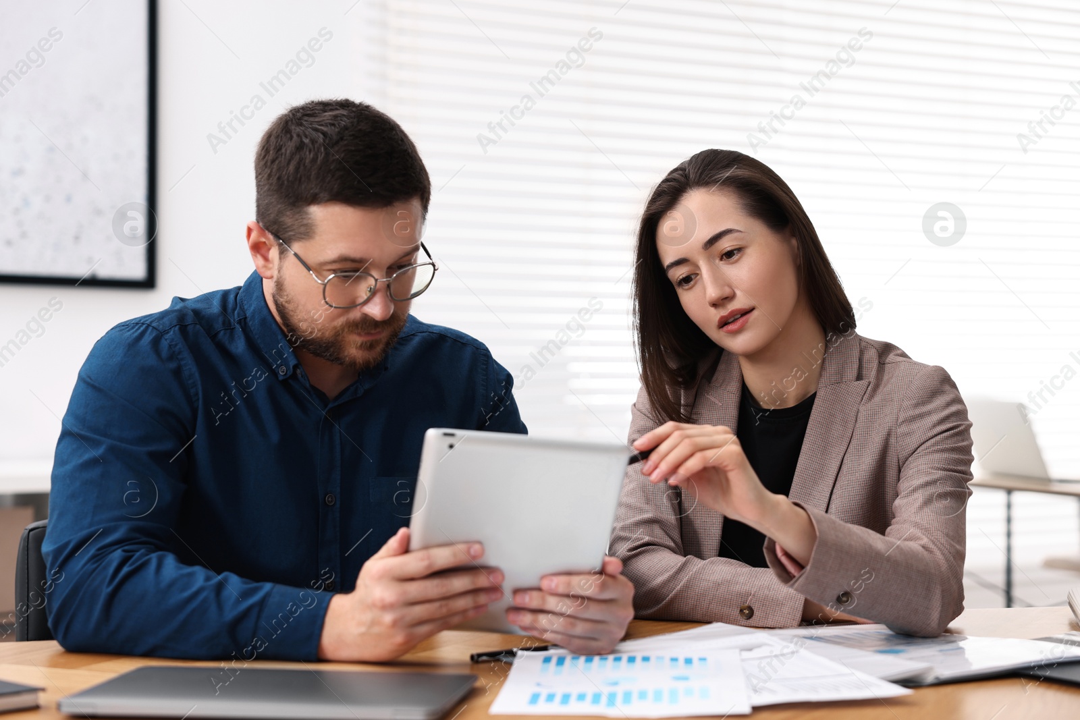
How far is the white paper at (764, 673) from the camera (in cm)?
99.3
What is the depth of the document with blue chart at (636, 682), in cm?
93.1
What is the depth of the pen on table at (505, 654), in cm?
106.4
